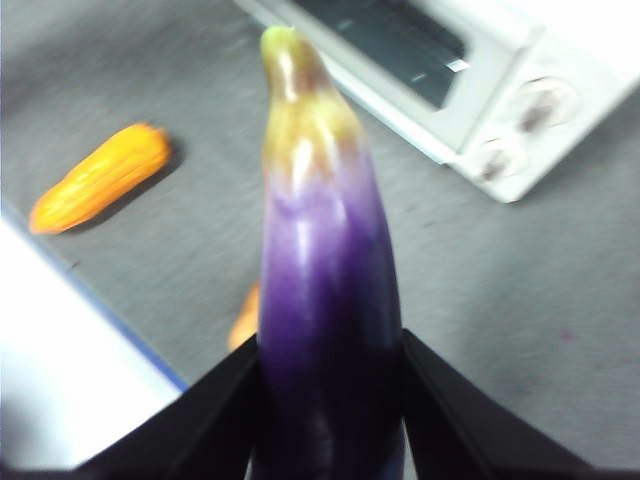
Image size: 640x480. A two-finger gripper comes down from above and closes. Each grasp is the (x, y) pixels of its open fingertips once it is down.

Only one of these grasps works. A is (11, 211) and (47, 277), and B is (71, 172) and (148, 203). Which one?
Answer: B

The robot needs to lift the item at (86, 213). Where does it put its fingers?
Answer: [[61, 177], [105, 236]]

